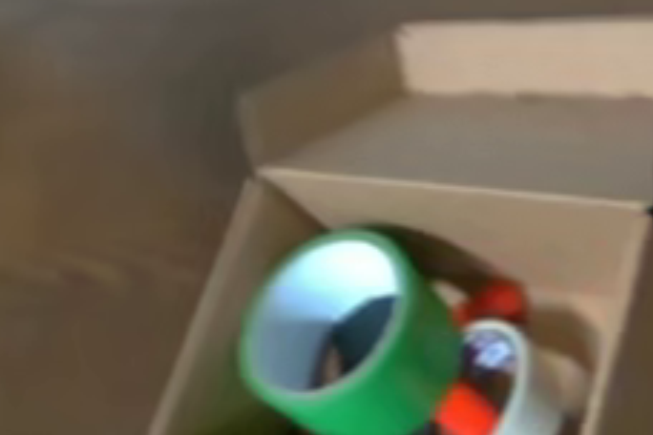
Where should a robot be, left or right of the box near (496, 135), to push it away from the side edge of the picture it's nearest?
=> right
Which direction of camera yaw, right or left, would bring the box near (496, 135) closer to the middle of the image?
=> right
